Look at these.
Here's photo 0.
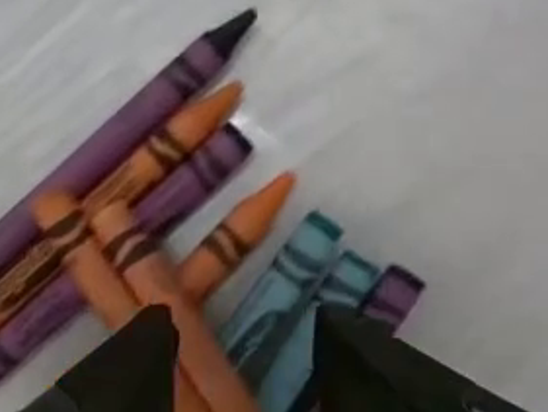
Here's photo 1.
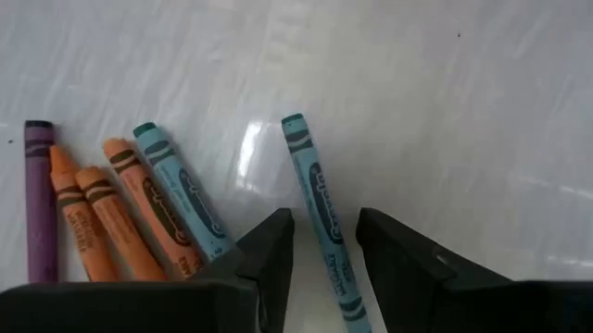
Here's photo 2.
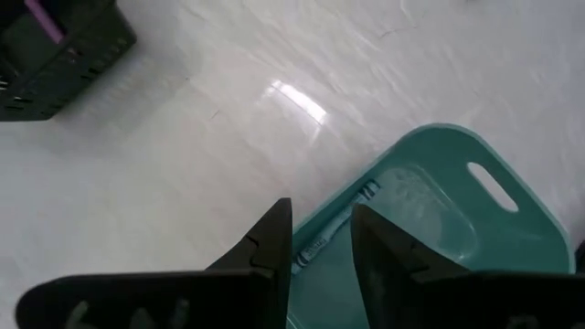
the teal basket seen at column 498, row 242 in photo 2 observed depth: 172 mm
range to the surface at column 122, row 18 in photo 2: 179 mm
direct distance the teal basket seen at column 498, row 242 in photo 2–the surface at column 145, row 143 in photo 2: 235 mm
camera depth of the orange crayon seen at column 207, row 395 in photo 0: 125 mm
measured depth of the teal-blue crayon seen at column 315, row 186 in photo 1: 102 mm
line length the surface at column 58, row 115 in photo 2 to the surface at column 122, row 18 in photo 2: 91 mm
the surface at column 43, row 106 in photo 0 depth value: 138 mm
